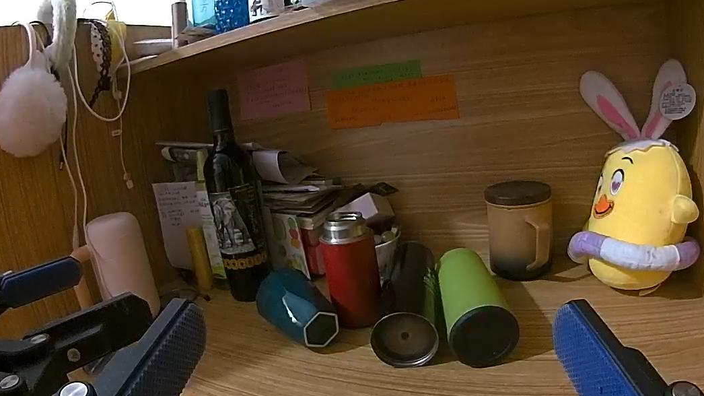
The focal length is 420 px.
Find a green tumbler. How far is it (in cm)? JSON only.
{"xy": [484, 328], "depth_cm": 35.4}
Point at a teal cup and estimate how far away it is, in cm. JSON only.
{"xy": [289, 301], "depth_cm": 43.6}
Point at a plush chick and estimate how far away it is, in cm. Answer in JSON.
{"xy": [645, 204], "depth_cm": 38.1}
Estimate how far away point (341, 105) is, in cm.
65.6
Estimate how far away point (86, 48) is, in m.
0.483
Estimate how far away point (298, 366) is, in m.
0.399
